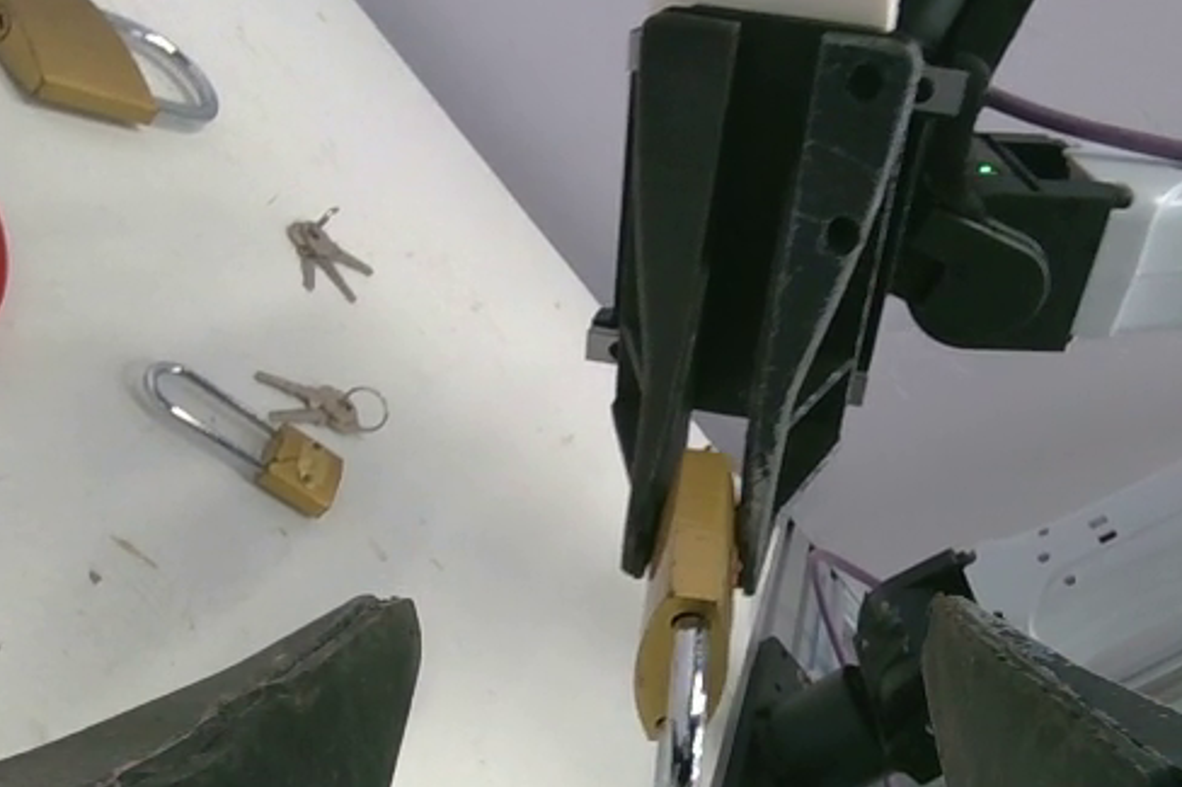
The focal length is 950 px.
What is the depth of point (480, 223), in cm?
63.2
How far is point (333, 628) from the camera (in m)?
0.12
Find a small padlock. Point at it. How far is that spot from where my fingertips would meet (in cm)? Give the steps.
Where the fingertips would meet: pixel (665, 616), depth ≈ 14.9 cm
Small padlock: pixel (301, 468), depth ≈ 34.1 cm
Ahead = object depth - fingertip depth = 34.1 - 14.9 = 19.2 cm
Right of the fingertips ≈ -13.1 cm
Down from the fingertips ≈ -3.0 cm
Straight-line distance = √(ahead² + right² + down²) = √(19.2² + (-13.1)² + (-3.0)²) = 23.4 cm
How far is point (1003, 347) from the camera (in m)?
0.33
